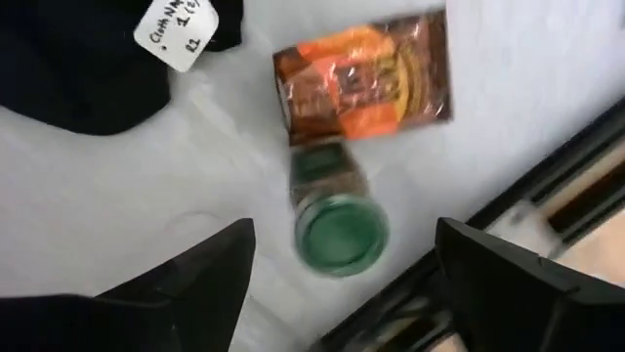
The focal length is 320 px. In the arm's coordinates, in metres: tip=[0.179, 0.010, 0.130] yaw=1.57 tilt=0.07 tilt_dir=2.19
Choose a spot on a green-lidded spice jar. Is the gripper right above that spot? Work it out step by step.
Green-lidded spice jar: pixel (340, 230)
Spot straight below the gripper: (333, 179)
Gap right in the picture ≈ 0.002 m
Gap up in the picture ≈ -0.020 m
Picture right, in the arm's axes = (cos(yaw), sin(yaw)) = (cos(1.57), sin(1.57)) = (0.001, 1.000)
Picture up, in the arm's axes = (-sin(yaw), cos(yaw)) = (-1.000, 0.001)
Move = gap right * picture right + gap up * picture up = 0.002 * (0.001, 1.000) + (-0.020) * (-1.000, 0.001) = (0.020, 0.002) m
Target = tip + move = (0.179, 0.010) + (0.020, 0.002) = (0.199, 0.012) m
Distance to move = sqrt(0.020^2 + 0.002^2) = 0.02010 m
Lined up (within 0.02 m)? 0.02010 >= 0.02, so no
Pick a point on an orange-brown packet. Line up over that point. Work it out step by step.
Orange-brown packet: pixel (366, 79)
Spot straight below the gripper: (333, 179)
Gap right in the picture ≈ 0.031 m
Gap up in the picture ≈ 0.047 m
Picture right, in the arm's axes = (cos(yaw), sin(yaw)) = (cos(1.57), sin(1.57)) = (0.001, 1.000)
Picture up, in the arm's axes = (-sin(yaw), cos(yaw)) = (-1.000, 0.001)
Move = gap right * picture right + gap up * picture up = 0.031 * (0.001, 1.000) + 0.047 * (-1.000, 0.001) = (-0.047, 0.031) m
Target = tip + move = (0.179, 0.010) + (-0.047, 0.031) = (0.132, 0.041) m
Distance to move = sqrt((-0.047)^2 + 0.031^2) = 0.056 m
Lined up before the move (within 0.02 m)? 0.056 >= 0.02, so no
